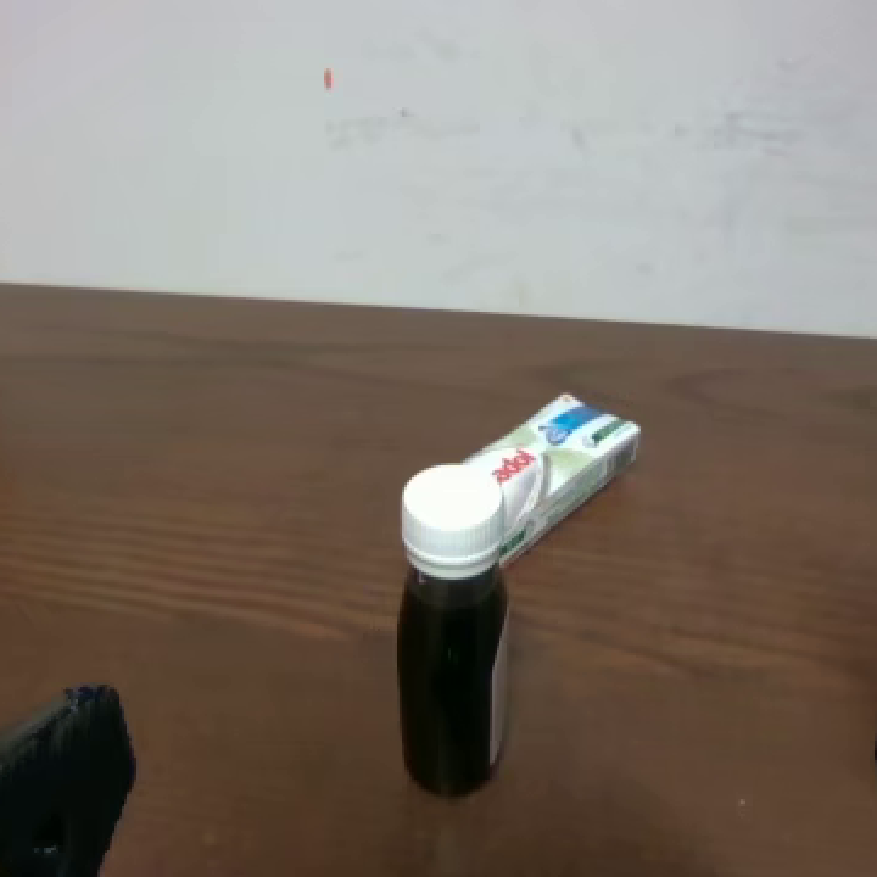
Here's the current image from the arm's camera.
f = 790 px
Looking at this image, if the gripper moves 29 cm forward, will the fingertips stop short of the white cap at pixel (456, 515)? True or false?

false

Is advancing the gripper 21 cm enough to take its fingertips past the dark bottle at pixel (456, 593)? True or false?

true

